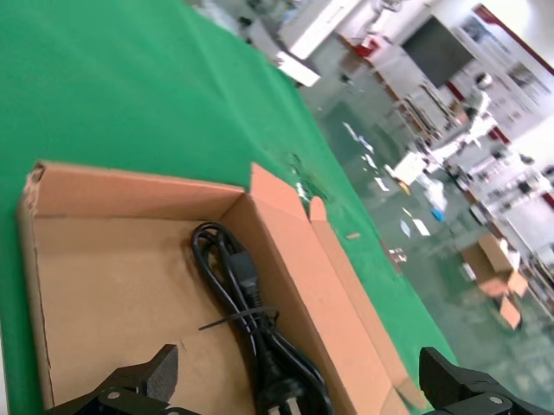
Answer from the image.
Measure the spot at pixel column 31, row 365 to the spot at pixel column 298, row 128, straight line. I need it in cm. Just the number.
57.8
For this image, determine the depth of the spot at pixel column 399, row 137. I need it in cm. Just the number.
524.7
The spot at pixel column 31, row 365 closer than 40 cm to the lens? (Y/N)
Y
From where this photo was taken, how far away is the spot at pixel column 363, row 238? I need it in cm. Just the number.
59.0
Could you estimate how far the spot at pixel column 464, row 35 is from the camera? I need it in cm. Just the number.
544.8
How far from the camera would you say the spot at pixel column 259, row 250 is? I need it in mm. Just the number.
317
